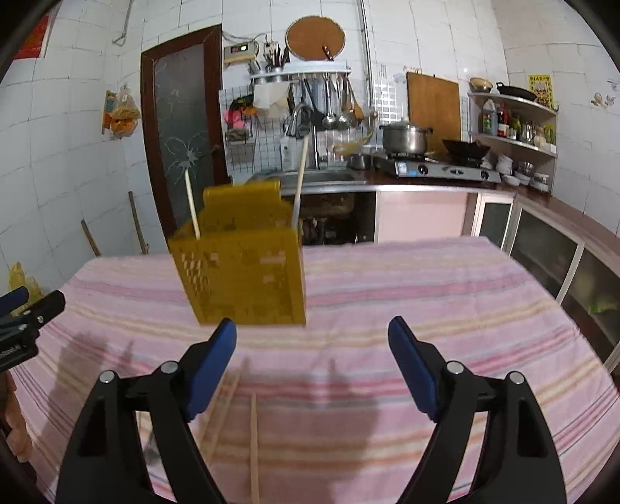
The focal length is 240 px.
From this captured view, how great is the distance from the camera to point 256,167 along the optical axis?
1.447 meters

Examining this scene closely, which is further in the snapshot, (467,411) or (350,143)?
(350,143)

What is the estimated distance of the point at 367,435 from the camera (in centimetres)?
15.8

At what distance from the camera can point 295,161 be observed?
54.46 inches

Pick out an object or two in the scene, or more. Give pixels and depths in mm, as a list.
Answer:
- pink tablecloth (387,291): 328 mm

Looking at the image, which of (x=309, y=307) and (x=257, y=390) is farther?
(x=309, y=307)

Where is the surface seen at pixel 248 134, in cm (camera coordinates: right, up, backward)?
(-36.0, 69.0, -122.1)

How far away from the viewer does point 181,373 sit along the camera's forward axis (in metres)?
0.068

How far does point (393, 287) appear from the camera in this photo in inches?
13.23

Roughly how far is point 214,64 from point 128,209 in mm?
1235

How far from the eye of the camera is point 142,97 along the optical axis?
1117 millimetres

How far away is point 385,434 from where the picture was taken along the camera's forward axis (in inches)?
6.16

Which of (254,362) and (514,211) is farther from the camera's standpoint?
(514,211)

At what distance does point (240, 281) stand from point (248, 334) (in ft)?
0.234

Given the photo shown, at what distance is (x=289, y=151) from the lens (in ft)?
4.436

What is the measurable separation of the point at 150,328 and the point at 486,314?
47.8 cm

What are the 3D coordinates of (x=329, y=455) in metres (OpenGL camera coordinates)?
(0.015, -0.166, -0.145)

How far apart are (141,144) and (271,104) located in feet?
3.394
